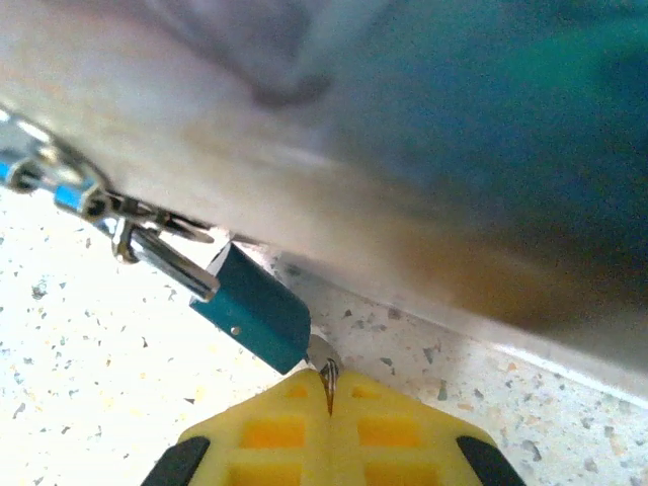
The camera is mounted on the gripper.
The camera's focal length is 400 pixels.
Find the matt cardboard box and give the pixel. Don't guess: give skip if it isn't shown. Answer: skip
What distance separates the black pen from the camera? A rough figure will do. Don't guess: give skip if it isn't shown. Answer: skip
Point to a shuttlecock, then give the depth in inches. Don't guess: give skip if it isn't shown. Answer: skip
Let me know whether point (x=407, y=455) is farther from the camera than 4.7 inches. Answer: No
Is a small teal padlock visible? Answer: Yes
